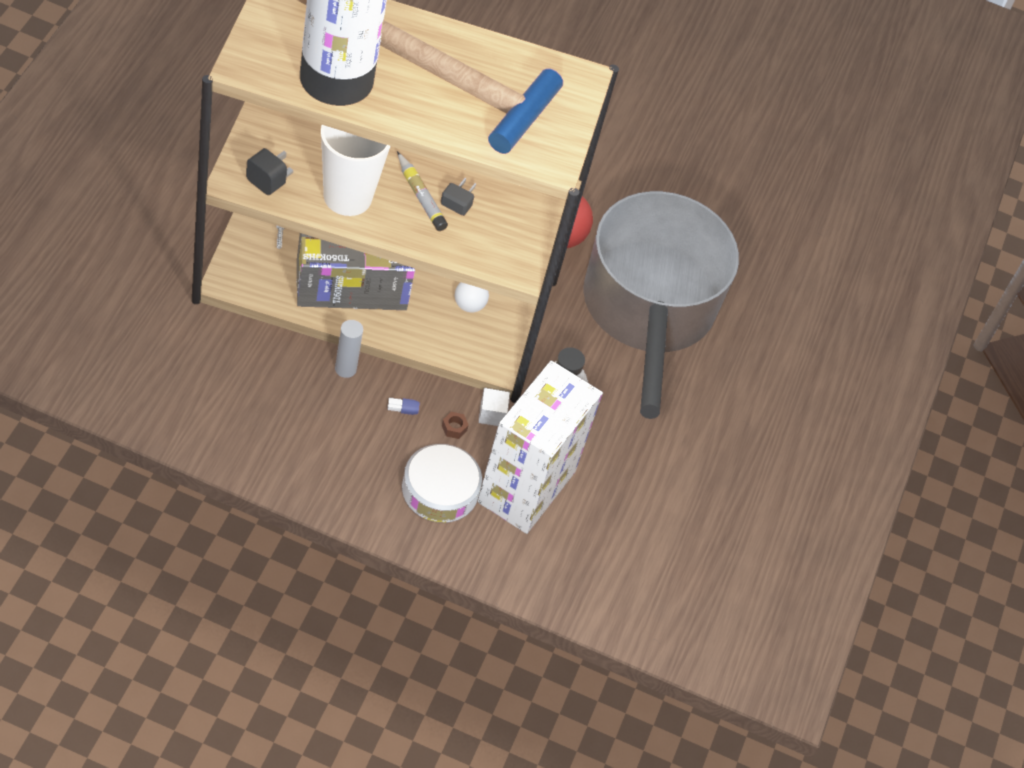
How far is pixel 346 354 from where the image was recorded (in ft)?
7.479

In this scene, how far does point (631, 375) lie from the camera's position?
2.382 m

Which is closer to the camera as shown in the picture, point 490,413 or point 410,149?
point 410,149

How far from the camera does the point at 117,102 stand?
249.3 cm

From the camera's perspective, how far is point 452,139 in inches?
80.55

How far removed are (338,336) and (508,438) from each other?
30.0cm

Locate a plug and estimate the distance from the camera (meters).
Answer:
(458, 198), 2.209 meters

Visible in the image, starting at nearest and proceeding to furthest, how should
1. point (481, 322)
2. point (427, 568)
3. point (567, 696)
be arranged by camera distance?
point (427, 568) < point (481, 322) < point (567, 696)

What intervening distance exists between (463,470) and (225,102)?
61.0 centimetres

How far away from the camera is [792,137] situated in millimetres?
2639

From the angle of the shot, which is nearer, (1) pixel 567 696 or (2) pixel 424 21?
(2) pixel 424 21

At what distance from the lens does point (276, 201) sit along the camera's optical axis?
7.201 ft

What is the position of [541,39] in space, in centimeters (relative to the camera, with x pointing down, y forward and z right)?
(-45.2, 266.8, 3.9)

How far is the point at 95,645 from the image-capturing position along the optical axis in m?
2.931

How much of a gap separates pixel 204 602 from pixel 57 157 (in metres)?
0.825

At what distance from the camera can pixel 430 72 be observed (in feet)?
6.831

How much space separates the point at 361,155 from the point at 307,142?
0.085 meters

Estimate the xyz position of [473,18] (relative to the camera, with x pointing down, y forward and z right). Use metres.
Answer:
(-0.479, 2.670, -0.051)
